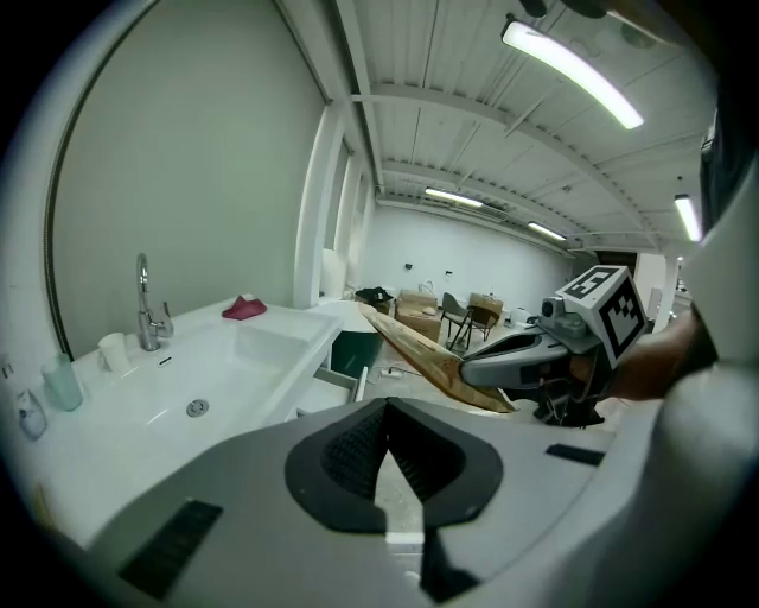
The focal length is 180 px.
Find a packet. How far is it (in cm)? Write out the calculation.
Position in the image: (421, 353)
Opposite edges: (422, 374), (444, 347)
Size in the image = √((444 − 422)² + (374 − 347)²) = 35 px
Physical size ≈ 3.6 cm
Depth = focal length × physical size / size in the image = 180 × 3.6 / 35 = 18.5 cm
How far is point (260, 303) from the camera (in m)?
0.742
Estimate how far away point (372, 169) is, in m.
2.957
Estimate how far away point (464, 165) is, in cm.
248.0
